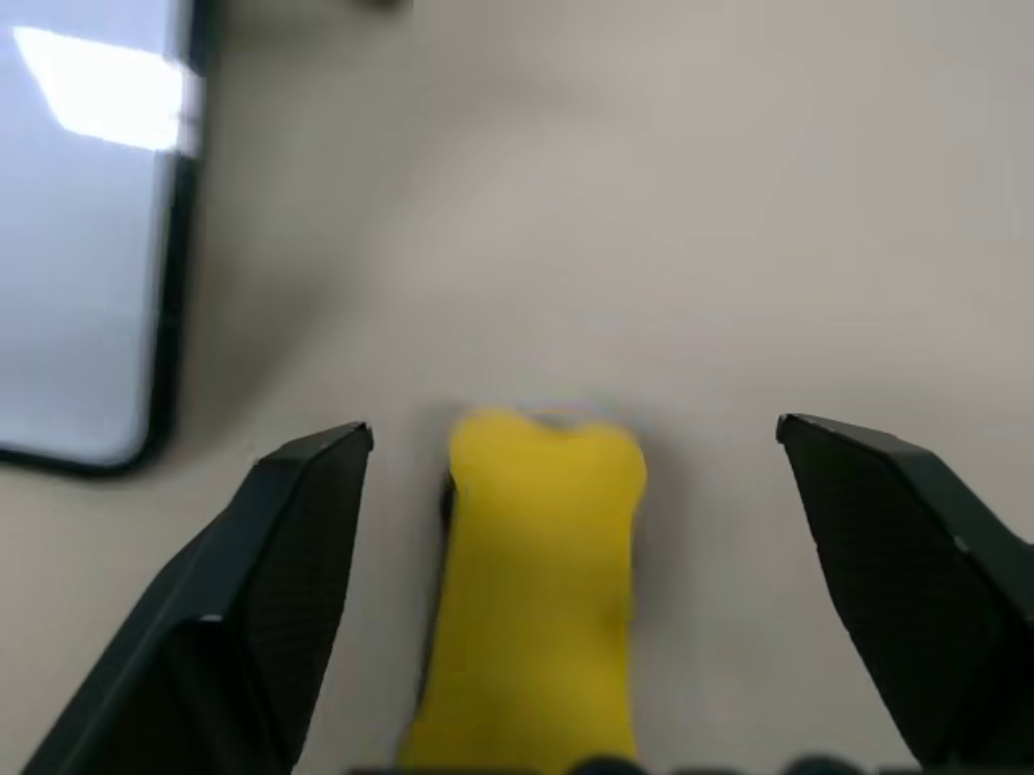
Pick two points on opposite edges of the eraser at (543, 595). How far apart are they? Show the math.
Physical span ~ 3.6 cm
Edges: (437, 592), (633, 598)
Span in pixels = sqrt((633 - 437)**2 + (598 - 592)**2) = 196 px
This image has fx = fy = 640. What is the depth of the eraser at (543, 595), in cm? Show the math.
Depth = focal length * physical span / span in pixels = 640 * 3.6 / 196 = 11.8 cm
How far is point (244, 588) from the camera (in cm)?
6.1
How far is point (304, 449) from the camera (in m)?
0.082
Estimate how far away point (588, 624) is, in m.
0.111
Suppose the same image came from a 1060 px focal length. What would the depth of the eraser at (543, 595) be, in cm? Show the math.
Depth = focal length * physical span / span in pixels = 1060 * 3.6 / 196 = 19.5 cm
